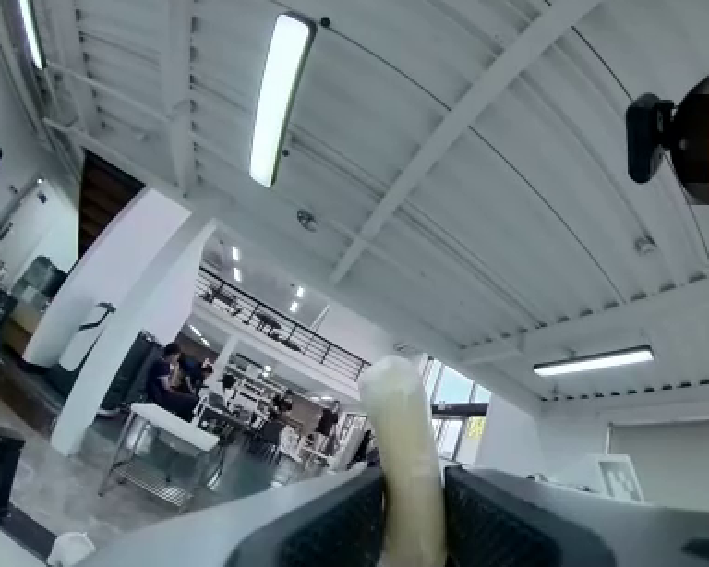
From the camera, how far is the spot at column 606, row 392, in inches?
From the viewpoint of this photo, the spot at column 606, row 392 is 101.2 in away.
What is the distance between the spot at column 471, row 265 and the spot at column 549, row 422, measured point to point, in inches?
The actual distance between the spot at column 471, row 265 and the spot at column 549, row 422 is close to 126.0 in.
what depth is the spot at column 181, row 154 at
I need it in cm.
Seen from the camera, the spot at column 181, row 154 lies at a depth of 242.5 cm.
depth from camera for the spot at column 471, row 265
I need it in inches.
The camera is separated from the spot at column 471, row 265 by 85.0 in.
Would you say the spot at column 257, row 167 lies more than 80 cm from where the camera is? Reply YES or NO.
YES
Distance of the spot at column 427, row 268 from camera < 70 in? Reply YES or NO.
NO
